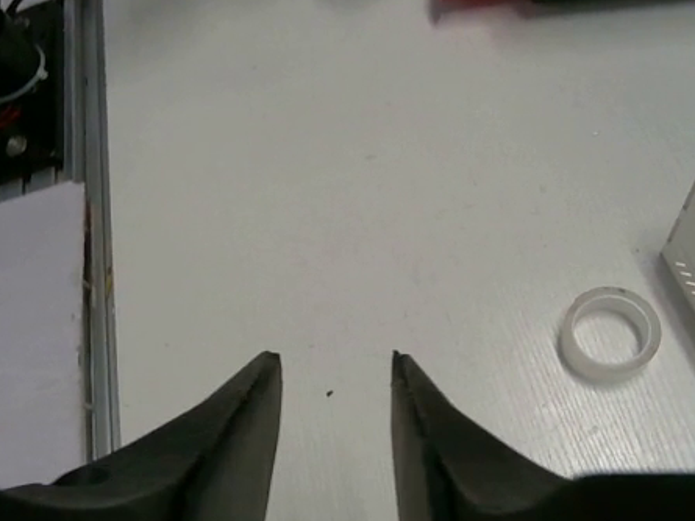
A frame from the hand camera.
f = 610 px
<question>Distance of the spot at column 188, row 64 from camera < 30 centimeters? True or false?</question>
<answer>false</answer>
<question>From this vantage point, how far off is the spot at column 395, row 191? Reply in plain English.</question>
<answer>The spot at column 395, row 191 appears at a camera distance of 42.6 centimeters.</answer>
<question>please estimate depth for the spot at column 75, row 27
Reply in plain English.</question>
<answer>Looking through the camera, the spot at column 75, row 27 is about 59.7 centimeters away.</answer>
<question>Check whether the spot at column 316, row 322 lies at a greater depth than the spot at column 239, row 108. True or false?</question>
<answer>false</answer>
